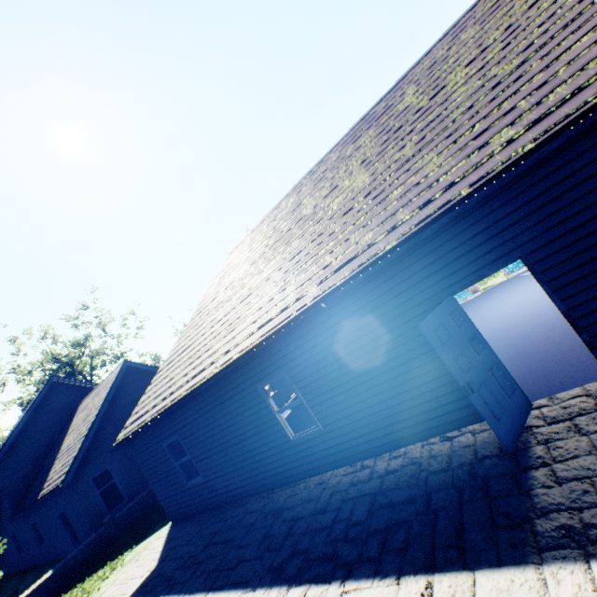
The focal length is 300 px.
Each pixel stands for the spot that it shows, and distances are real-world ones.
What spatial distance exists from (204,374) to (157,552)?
5850 millimetres

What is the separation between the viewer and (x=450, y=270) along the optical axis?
5070 mm

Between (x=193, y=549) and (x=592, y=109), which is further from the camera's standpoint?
(x=193, y=549)

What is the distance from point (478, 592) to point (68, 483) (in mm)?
18298

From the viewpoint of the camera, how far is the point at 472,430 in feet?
17.3

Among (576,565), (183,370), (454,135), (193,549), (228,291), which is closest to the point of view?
(576,565)

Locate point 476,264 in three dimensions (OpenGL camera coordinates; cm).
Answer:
(290, 56, -488)

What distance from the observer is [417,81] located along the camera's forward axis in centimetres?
812

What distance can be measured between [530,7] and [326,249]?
6178mm

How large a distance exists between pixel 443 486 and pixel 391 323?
106 inches

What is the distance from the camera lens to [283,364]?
7.07 metres

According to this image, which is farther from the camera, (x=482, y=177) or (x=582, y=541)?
(x=482, y=177)

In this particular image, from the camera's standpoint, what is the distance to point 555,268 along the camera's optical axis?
443 cm

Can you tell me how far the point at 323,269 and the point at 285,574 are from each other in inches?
214

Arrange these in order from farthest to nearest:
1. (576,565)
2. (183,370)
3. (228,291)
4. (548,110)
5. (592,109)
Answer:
(228,291) > (183,370) > (548,110) > (592,109) > (576,565)

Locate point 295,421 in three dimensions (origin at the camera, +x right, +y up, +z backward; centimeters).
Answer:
(-14, -537, -1306)

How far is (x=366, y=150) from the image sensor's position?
27.0 ft

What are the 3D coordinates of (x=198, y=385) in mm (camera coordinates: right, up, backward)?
(-2761, -2401, -8219)

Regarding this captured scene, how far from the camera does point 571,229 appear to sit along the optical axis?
4.27 metres

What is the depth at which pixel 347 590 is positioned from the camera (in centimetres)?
390

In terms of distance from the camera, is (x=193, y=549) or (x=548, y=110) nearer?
(x=548, y=110)

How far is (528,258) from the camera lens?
14.9 feet

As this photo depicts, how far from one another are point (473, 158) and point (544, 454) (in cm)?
445
